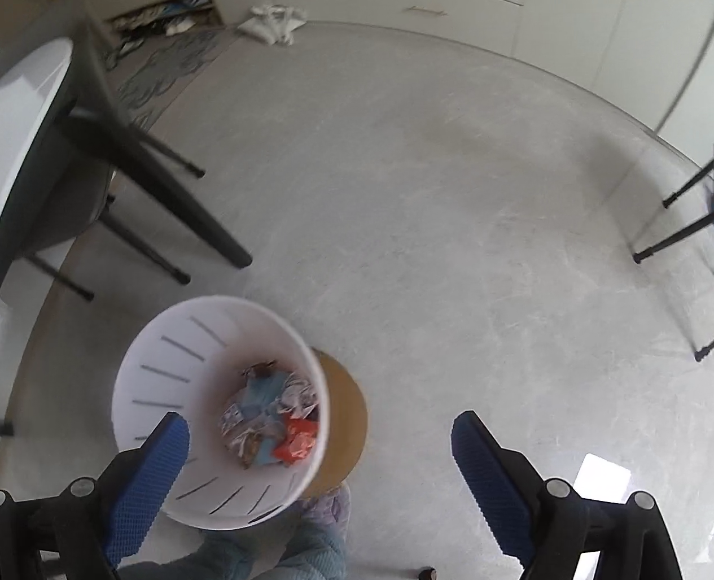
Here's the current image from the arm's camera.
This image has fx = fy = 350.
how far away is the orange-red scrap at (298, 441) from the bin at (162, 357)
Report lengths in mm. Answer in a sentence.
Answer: A straight line from the bin at (162, 357) to the orange-red scrap at (298, 441) would be 223mm long.
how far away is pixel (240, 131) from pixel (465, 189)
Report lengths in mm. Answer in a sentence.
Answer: A straight line from pixel (465, 189) to pixel (240, 131) would be 825mm long.
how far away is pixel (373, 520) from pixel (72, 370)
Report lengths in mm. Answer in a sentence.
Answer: A straight line from pixel (72, 370) to pixel (373, 520) would be 1070mm long.
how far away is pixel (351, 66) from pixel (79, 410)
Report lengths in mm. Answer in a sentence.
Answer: A straight line from pixel (79, 410) to pixel (351, 66) would be 1669mm long.
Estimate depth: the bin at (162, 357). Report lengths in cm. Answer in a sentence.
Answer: Seen from the camera, the bin at (162, 357) lies at a depth of 37.7cm.
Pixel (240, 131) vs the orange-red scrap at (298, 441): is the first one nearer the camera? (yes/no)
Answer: no
